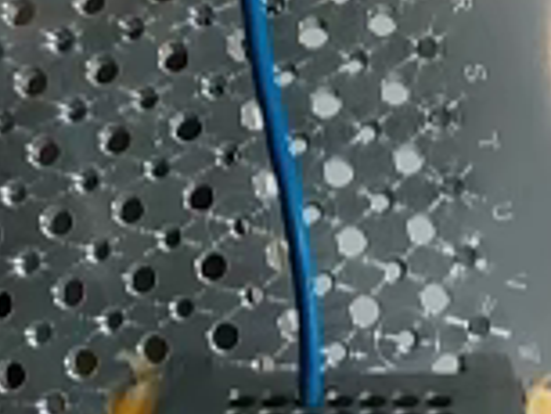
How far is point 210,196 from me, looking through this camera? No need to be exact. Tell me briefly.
308 millimetres from the camera.
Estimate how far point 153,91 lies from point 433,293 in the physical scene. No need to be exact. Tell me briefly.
About 97 millimetres, straight-line.
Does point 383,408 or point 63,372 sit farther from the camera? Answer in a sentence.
It's point 63,372.
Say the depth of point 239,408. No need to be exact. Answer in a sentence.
I'd estimate 119 millimetres.
